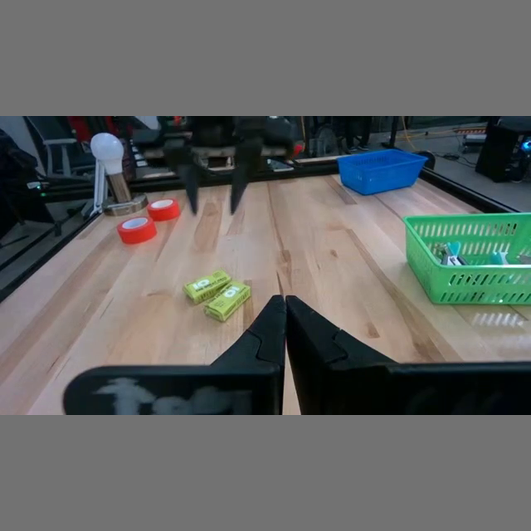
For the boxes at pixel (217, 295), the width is 26 millimeters.
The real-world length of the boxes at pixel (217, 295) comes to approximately 52 millimeters.
